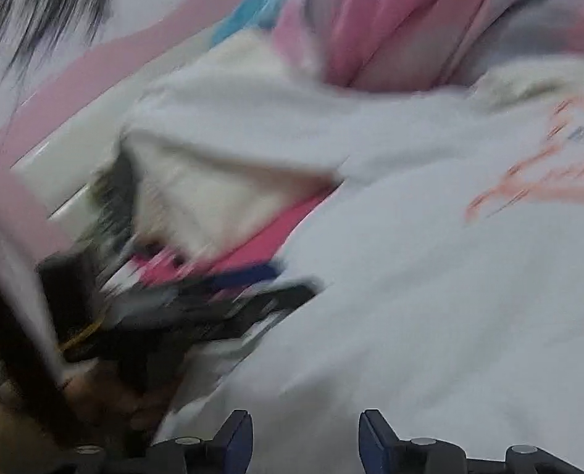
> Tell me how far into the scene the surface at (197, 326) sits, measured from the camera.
about 27.3 centimeters
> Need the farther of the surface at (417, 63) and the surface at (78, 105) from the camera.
the surface at (78, 105)
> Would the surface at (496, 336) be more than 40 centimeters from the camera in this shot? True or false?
false
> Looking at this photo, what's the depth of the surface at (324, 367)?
about 21.7 centimeters
